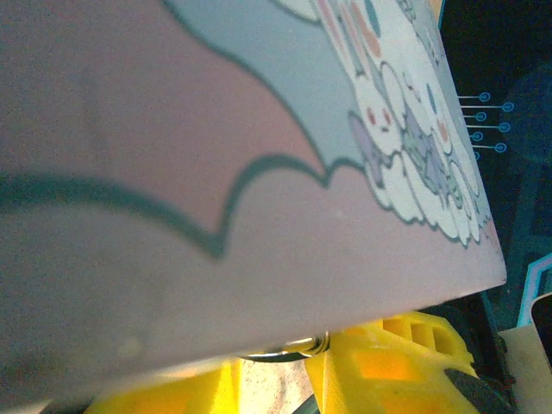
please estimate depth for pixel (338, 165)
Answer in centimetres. 6.6 cm
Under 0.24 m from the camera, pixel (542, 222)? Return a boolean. false
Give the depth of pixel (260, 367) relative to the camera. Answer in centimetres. 25.6 cm
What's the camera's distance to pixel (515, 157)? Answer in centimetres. 58.4 cm
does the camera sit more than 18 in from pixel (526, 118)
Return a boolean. true
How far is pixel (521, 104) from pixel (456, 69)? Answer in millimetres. 134 mm
